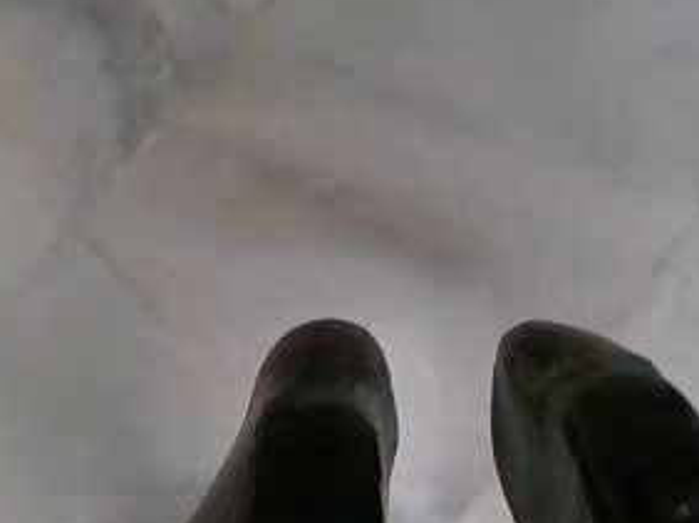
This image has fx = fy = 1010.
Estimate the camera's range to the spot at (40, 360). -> Approx. 0.648 m
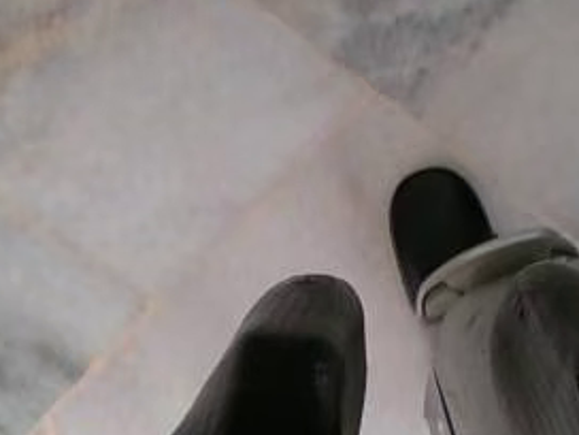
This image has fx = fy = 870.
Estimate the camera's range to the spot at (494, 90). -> Approx. 0.624 m
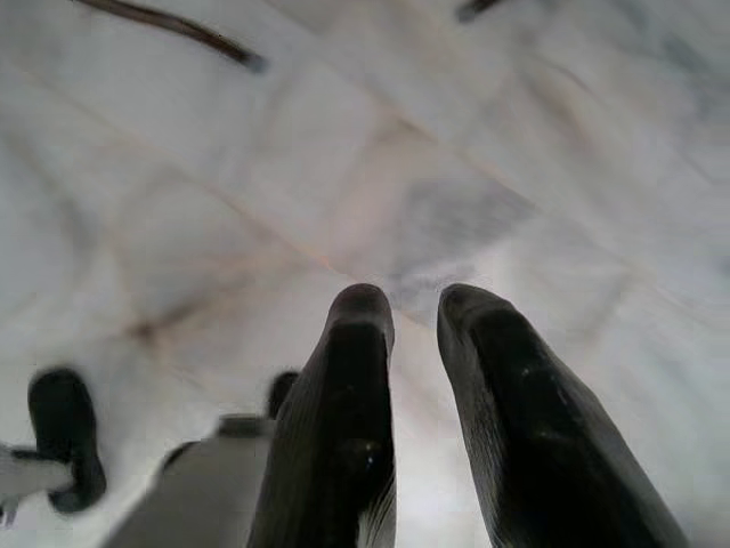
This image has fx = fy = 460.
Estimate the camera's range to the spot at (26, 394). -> Approx. 0.628 m
